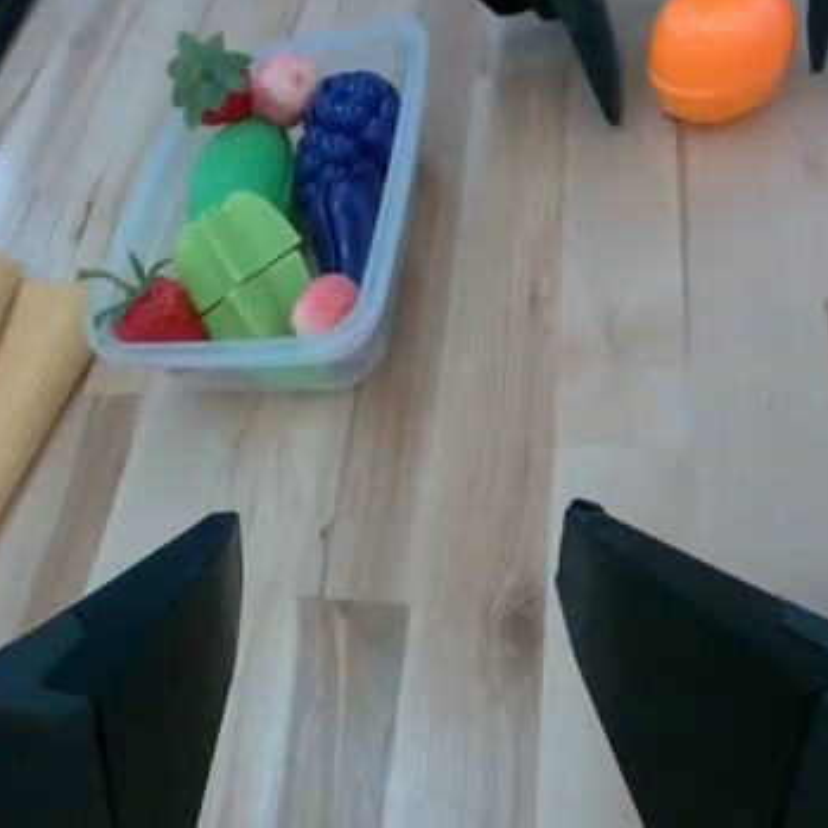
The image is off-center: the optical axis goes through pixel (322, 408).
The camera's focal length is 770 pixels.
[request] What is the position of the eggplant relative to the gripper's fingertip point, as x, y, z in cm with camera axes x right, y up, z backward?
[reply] (-0.2, 9.8, -19.4)
